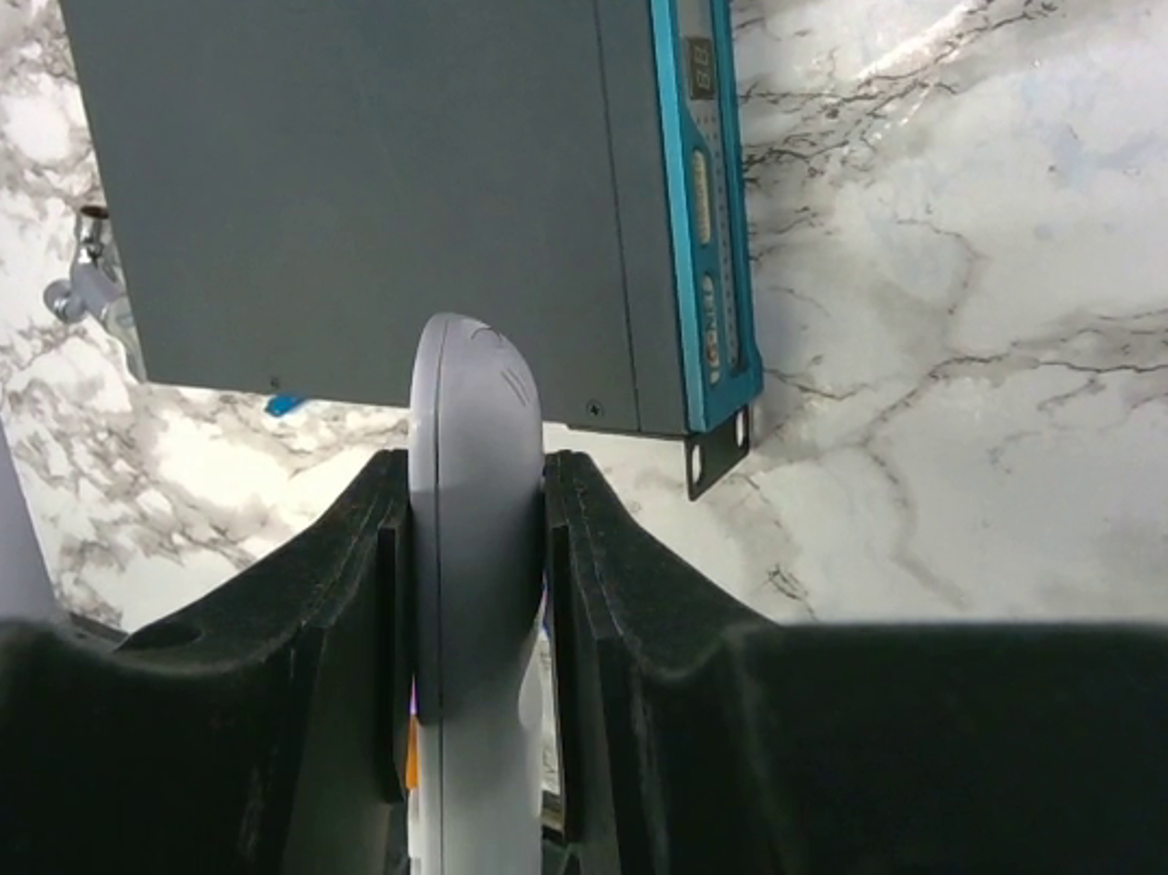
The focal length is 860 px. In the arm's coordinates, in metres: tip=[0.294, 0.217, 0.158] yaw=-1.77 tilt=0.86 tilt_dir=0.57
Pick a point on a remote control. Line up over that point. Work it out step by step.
Remote control: pixel (476, 487)
Where the gripper would land: (797, 315)
Offset right in the picture ≈ 0.014 m (as if seen from straight overhead; perspective puts the point's pixel left of the landing spot)
Offset up in the picture ≈ 0.007 m (as if seen from straight overhead; perspective puts the point's pixel below the landing spot)
Picture right, in the arm's axes = (cos(yaw), sin(yaw)) = (cos(-1.77), sin(-1.77)) = (-0.198, -0.980)
Picture up, in the arm's axes = (-sin(yaw), cos(yaw)) = (0.980, -0.198)
Move = offset right × picture right + offset up × picture up = 0.014 × (-0.198, -0.980) + 0.007 × (0.980, -0.198) = (0.004, -0.015) m
Target = tip + move = (0.294, 0.217) + (0.004, -0.015) = (0.298, 0.202) m
Length of the move = √(0.004² + (-0.015)²) = 0.016 m
Already lined up (within 0.02 m)? 0.016 < 0.02, so yes
